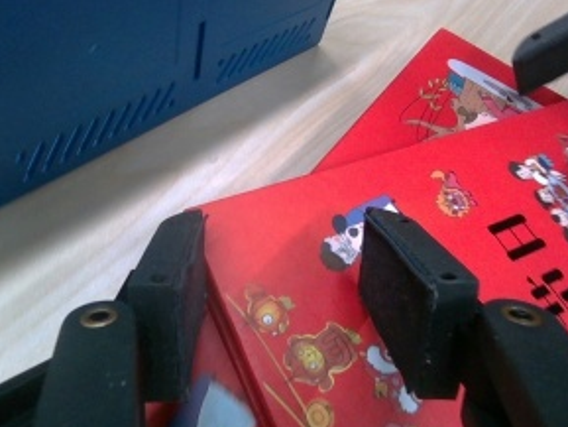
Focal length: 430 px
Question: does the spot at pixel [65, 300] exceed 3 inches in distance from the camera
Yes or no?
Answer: Yes.

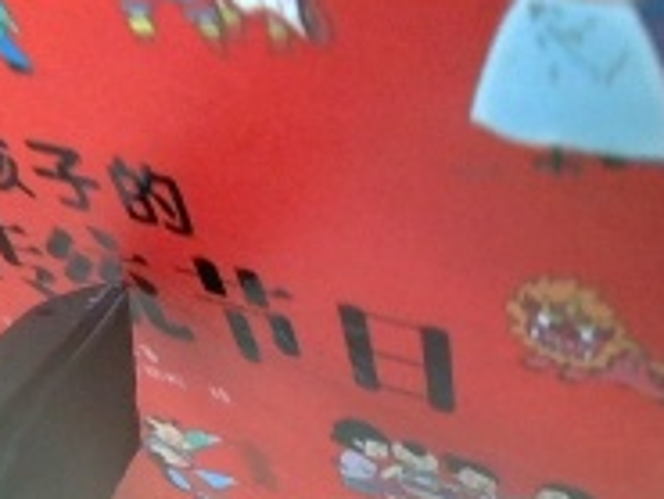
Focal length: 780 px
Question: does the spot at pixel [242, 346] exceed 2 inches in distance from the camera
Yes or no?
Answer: Yes.

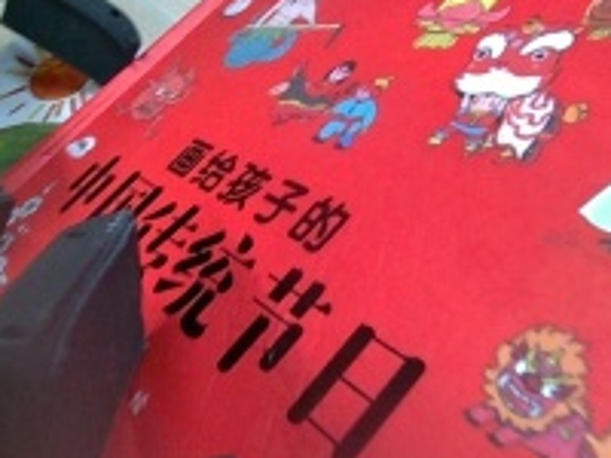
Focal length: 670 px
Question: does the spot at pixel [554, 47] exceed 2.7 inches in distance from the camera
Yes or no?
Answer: Yes.

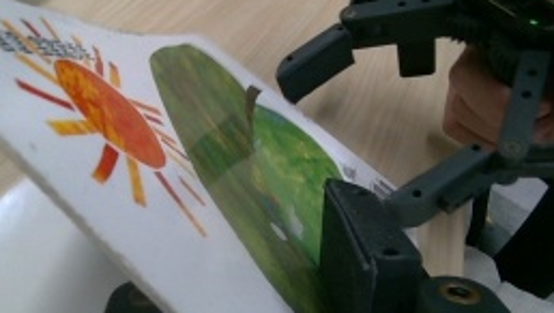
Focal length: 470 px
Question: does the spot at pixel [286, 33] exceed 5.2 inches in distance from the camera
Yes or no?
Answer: Yes.

